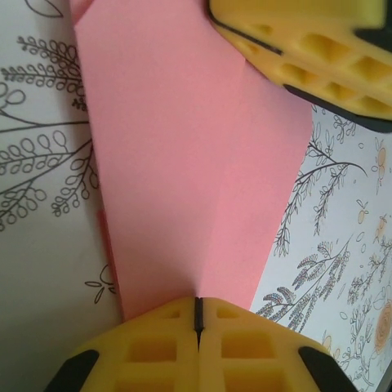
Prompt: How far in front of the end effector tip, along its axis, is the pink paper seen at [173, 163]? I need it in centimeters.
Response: 0.8

